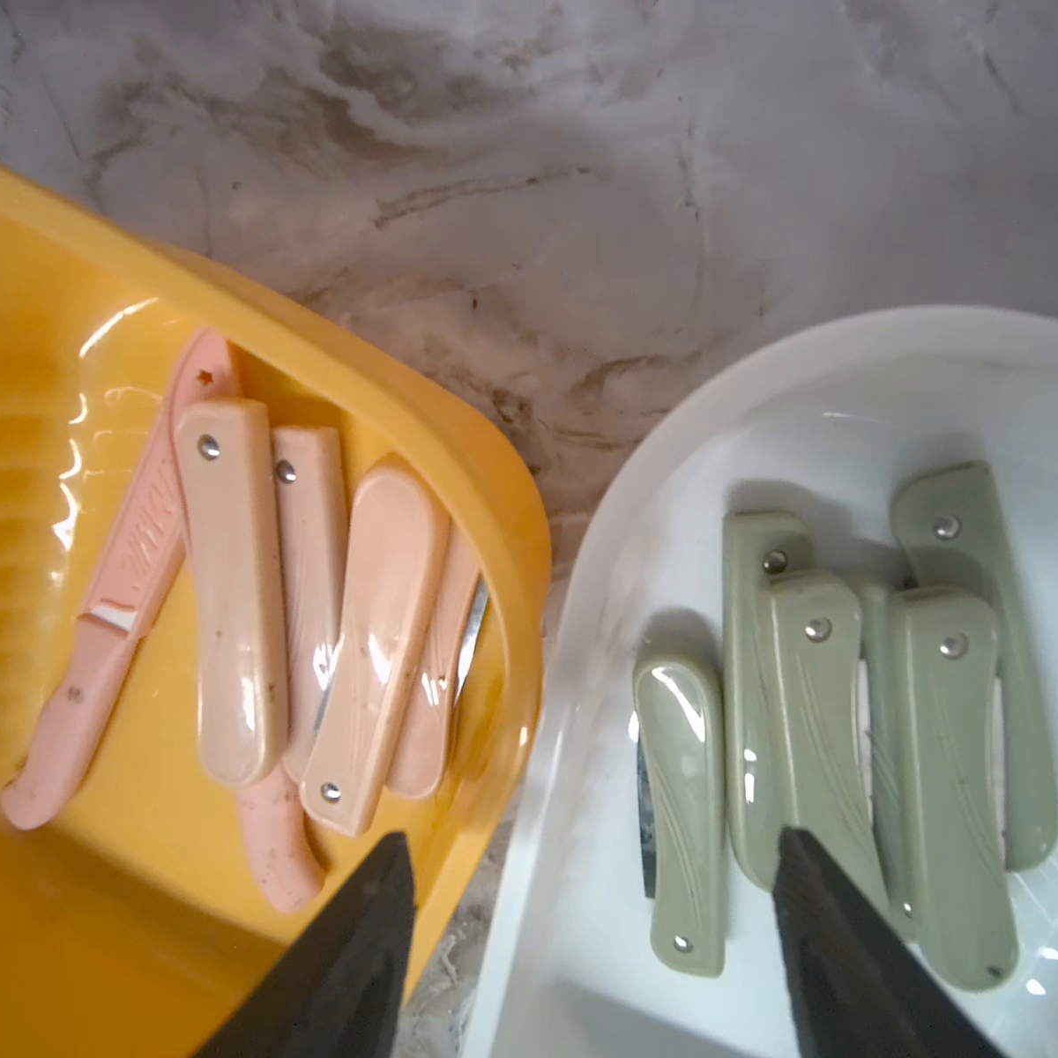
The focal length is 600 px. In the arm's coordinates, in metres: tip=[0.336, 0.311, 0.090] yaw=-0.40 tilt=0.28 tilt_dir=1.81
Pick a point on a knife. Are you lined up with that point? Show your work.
Knife: pixel (137, 567)
Spot straight below the gripper: (642, 682)
Offset right in the picture ≈ -0.144 m
Offset up in the picture ≈ 0.020 m
Picture right, in the arm's axes = (cos(yaw), sin(yaw)) = (cos(-0.40), sin(-0.40)) = (0.921, -0.389)
Picture up, in the arm's axes = (-sin(yaw), cos(yaw)) = (0.389, 0.921)
Move = offset right × picture right + offset up × picture up = -0.144 × (0.921, -0.389) + 0.020 × (0.389, 0.921) = (-0.125, 0.074) m
New position = tip + move = (0.336, 0.311) + (-0.125, 0.074) = (0.211, 0.385) m
Distance to move = √((-0.125)² + 0.074²) = 0.145 m
Lined up (within 0.02 m)? 0.145 ≥ 0.02, so no
